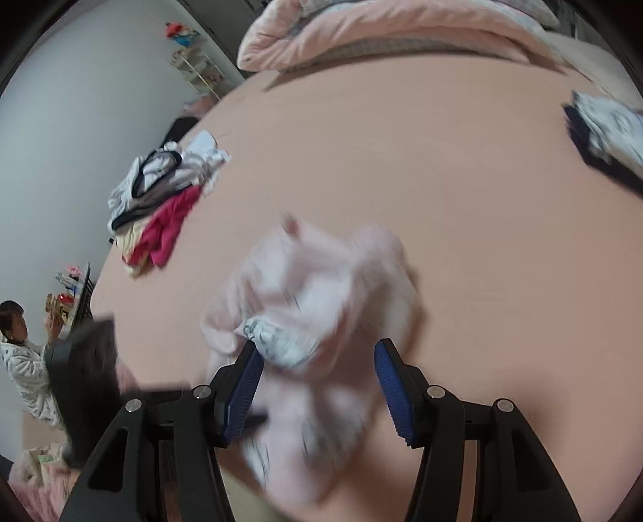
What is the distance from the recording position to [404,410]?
72 millimetres

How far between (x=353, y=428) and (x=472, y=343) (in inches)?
4.02

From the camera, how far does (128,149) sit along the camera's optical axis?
1.344 meters

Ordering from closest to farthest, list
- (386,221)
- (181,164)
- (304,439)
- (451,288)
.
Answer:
1. (304,439)
2. (451,288)
3. (386,221)
4. (181,164)

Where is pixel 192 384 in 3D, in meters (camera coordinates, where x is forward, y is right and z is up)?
(0.243, -0.148, -0.123)

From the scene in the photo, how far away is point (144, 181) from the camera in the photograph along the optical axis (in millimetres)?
393

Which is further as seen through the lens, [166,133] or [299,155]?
[166,133]

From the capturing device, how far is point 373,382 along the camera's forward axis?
15.2 cm

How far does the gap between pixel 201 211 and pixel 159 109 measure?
79.64 inches

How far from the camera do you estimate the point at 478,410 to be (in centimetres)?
6.5

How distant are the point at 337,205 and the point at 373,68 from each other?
1.526ft

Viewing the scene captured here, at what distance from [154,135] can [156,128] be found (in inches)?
2.48

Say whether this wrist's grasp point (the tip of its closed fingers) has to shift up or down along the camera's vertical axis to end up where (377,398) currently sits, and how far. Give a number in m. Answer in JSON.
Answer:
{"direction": "down", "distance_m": 0.048}

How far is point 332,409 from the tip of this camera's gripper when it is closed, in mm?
56

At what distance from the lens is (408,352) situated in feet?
0.548

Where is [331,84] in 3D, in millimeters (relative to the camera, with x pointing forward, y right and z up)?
(460, 27, 465)

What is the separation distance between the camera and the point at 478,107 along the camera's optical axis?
23.7 centimetres

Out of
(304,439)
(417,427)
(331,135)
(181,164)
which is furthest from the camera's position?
(181,164)

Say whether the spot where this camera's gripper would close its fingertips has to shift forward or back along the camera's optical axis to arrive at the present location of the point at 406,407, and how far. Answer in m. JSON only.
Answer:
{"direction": "back", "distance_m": 0.058}

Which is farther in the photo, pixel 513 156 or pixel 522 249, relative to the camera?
pixel 513 156

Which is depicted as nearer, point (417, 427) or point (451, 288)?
point (417, 427)

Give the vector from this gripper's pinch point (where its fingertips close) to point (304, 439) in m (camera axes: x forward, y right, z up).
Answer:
(0.013, -0.011, -0.072)

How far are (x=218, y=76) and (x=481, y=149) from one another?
251.5 cm

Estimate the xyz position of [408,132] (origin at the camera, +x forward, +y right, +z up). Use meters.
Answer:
(0.267, 0.115, 0.189)

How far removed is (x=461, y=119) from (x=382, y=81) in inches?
9.23

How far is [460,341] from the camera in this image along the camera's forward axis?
0.152 meters

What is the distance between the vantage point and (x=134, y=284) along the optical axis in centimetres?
43.0
